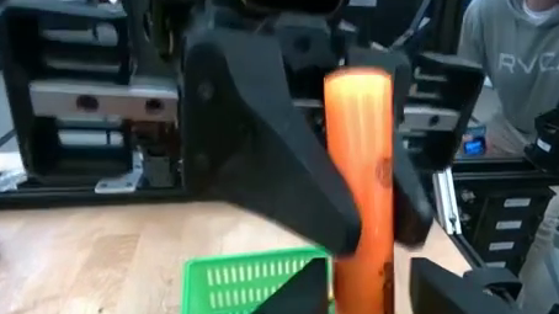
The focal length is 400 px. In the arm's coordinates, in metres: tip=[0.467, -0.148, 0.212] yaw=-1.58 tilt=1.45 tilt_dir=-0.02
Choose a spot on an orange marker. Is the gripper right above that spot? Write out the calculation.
Orange marker: pixel (365, 272)
Going straight down, the gripper lands at: (365, 271)
Gap right in the image: about -0.002 m
Gap up in the image: about -0.008 m
Image right, in the arm's axes = (cos(yaw), sin(yaw)) = (cos(-1.58), sin(-1.58)) = (-0.009, -1.000)
Image up, in the arm's axes = (-sin(yaw), cos(yaw)) = (1.000, -0.009)
Move = gap right * image right + gap up * image up = -0.002 * (-0.009, -1.000) + (-0.008) * (1.000, -0.009) = (-0.008, 0.002) m
Goal = tip + move = (0.467, -0.148) + (-0.008, 0.002) = (0.459, -0.146) m
Distance to move = sqrt((-0.008)^2 + 0.002^2) = 0.008 m
Lined up (within 0.02 m)? 0.008 < 0.02, so yes
